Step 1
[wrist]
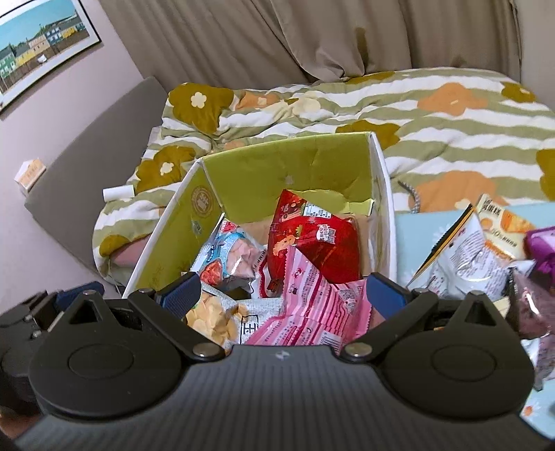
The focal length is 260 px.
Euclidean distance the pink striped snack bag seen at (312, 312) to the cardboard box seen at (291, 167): 0.20 m.
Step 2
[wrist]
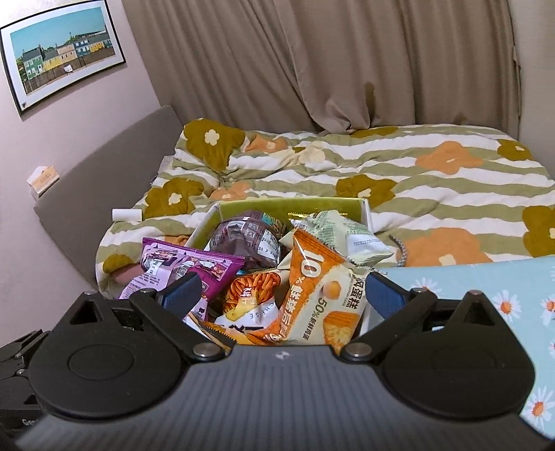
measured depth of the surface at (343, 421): 0.04 m.
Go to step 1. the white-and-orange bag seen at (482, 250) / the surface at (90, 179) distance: 1.30 m.
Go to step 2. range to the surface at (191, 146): 1.18 m.
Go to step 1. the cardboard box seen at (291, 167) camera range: 0.34 m.
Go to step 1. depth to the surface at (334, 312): 0.21 m.
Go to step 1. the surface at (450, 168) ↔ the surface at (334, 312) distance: 0.58 m.
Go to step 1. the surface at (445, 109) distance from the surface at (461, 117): 0.07 m.
